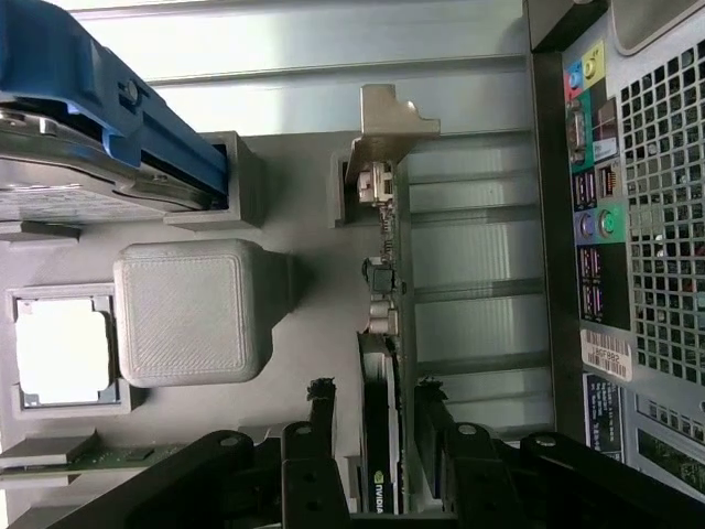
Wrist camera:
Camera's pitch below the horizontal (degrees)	89°
